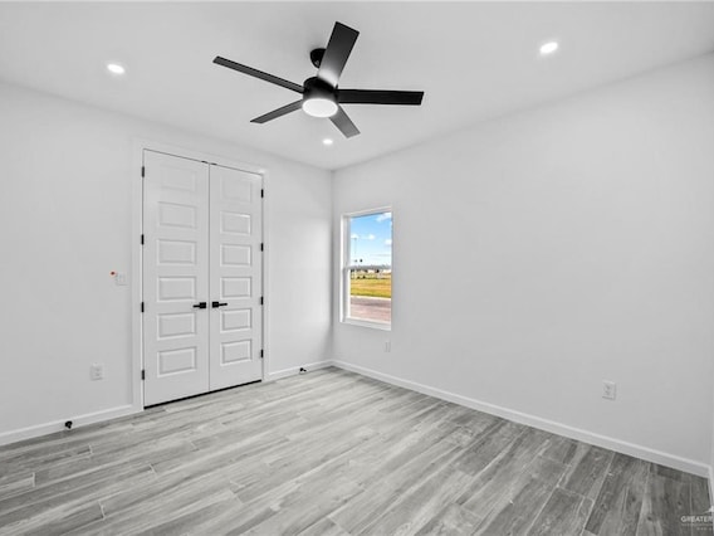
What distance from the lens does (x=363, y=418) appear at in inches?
127

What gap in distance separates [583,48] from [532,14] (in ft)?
1.86

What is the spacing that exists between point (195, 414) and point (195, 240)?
1.74 m

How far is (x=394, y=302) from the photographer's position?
4244 millimetres

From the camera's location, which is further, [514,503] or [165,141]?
[165,141]

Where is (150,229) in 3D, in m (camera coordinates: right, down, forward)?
(-2.04, -0.38, 3.38)

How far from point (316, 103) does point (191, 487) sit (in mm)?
2547

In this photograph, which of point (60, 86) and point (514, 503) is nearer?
point (514, 503)

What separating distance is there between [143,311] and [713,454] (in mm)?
4522

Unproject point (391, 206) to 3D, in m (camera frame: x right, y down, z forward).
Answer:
(0.42, -0.75, 4.30)

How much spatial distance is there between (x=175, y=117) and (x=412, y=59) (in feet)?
7.61

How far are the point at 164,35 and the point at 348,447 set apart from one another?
3106 millimetres

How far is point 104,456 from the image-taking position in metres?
2.51

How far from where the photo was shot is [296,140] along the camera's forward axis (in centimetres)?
388

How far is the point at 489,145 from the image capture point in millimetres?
3384

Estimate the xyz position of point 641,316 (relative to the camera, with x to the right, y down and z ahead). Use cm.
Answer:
(206, 35, 256)

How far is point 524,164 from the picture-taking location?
3150 millimetres

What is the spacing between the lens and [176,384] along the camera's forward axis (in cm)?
356

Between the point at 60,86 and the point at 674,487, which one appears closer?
the point at 674,487

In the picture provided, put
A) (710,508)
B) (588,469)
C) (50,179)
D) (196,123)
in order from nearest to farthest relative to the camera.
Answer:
(710,508) < (588,469) < (50,179) < (196,123)

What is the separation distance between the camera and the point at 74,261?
296 centimetres

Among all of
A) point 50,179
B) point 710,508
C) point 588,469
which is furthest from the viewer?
point 50,179

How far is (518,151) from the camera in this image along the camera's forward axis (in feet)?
10.5
